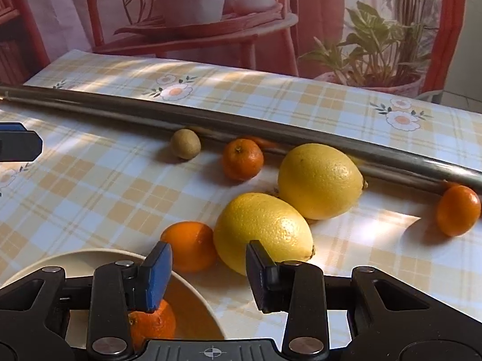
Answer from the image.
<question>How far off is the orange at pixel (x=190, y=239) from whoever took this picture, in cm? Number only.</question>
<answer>21.2</answer>
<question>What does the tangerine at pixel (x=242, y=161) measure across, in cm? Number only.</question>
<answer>3.3</answer>
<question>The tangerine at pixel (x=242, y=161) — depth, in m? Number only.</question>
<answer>0.267</answer>
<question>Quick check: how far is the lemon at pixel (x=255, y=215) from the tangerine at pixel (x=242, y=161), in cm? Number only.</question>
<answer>8.2</answer>
